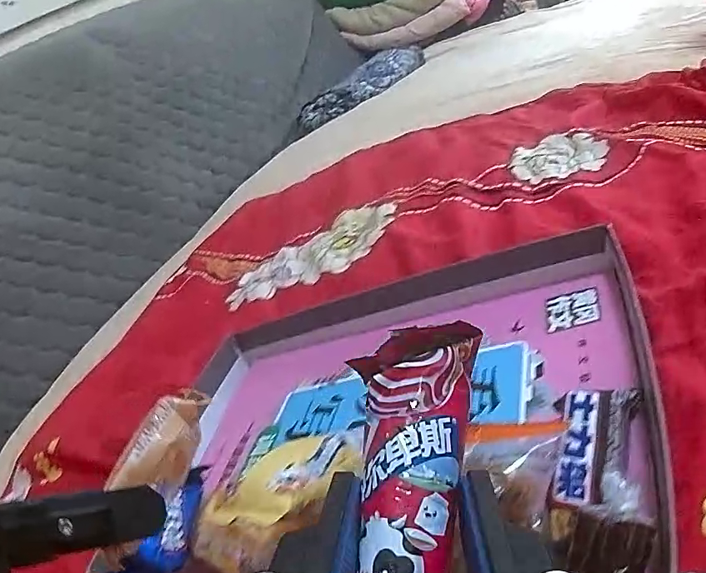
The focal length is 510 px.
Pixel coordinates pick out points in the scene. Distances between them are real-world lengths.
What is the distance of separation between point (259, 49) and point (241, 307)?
43.77 inches

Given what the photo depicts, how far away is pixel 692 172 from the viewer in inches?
11.68

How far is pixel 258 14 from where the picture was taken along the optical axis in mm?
1420

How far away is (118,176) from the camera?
0.920 meters

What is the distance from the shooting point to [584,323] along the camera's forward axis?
25.5 centimetres

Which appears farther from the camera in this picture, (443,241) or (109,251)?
(109,251)

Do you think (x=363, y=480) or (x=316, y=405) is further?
(x=316, y=405)

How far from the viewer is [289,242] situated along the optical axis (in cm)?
59.3

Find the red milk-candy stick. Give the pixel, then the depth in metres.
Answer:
(410, 521), 0.099 metres

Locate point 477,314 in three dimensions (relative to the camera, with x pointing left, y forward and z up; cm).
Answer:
(-7.7, 31.2, -1.7)

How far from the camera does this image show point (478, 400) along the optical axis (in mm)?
251

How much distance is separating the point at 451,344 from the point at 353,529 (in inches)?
2.11

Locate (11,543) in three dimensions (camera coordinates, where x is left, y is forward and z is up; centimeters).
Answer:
(9.8, 10.6, -6.6)

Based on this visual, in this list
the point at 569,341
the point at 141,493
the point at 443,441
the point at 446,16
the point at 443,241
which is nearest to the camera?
the point at 443,441

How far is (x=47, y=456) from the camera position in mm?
433

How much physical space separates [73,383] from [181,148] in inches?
24.21

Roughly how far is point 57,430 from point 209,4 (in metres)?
1.274

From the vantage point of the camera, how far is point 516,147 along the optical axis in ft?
1.596
